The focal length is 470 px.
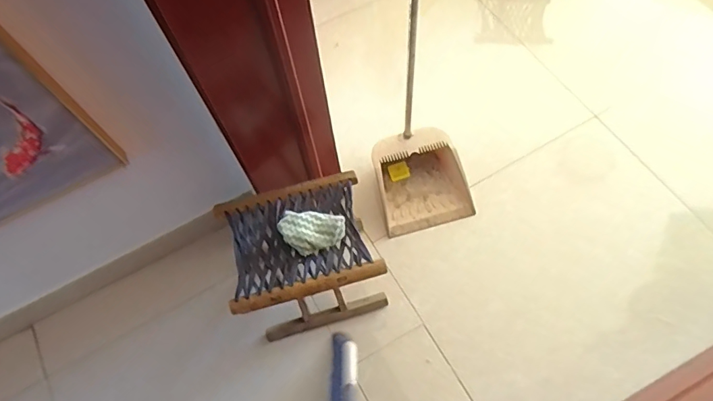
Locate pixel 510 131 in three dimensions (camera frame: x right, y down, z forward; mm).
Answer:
(489, -220, 1484)

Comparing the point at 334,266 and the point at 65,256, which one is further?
the point at 65,256

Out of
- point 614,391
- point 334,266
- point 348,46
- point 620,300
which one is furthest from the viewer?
point 348,46

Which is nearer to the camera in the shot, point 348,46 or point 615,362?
point 615,362

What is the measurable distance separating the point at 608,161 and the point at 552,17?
93.5cm

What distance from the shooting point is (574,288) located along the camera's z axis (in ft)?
3.999

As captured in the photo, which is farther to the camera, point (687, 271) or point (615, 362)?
point (687, 271)

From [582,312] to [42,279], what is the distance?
53.37 inches

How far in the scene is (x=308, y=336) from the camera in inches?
48.11

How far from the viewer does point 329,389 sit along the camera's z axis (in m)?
1.167

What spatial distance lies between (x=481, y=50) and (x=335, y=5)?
2.532 ft

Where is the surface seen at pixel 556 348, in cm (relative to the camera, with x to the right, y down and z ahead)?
(48.8, 36.1, 113.8)

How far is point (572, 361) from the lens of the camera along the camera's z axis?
1120mm

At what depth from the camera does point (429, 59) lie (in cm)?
154.6

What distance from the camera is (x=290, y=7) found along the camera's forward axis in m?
0.719

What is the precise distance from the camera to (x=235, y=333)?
1195 millimetres

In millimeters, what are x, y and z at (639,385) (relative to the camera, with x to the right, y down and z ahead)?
(659, 431, 1084)

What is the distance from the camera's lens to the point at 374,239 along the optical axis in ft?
4.326

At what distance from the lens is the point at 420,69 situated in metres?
1.530

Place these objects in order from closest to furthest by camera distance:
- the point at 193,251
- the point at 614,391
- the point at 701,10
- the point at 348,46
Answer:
the point at 614,391 < the point at 193,251 < the point at 348,46 < the point at 701,10

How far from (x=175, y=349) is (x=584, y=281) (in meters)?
1.077

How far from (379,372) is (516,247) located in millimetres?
503

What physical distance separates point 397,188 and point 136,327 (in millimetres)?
816
